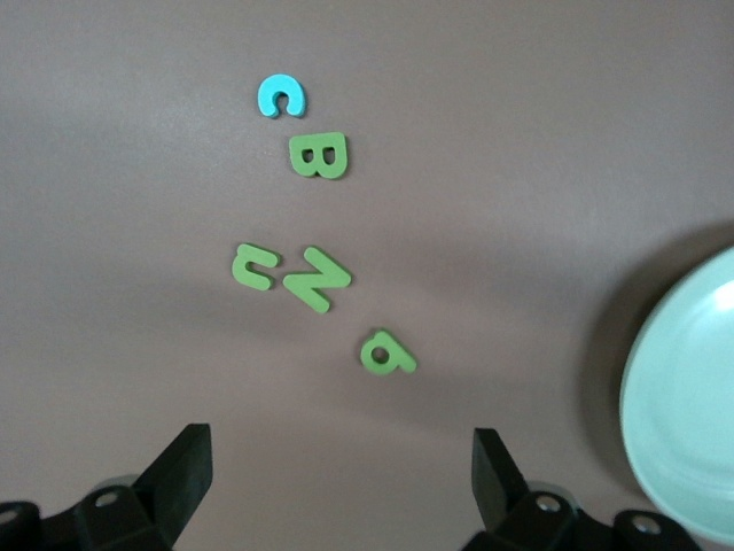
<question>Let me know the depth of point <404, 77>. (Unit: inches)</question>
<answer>9.7</answer>
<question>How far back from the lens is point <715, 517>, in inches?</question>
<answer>11.1</answer>
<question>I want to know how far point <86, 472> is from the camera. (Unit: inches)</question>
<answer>11.4</answer>
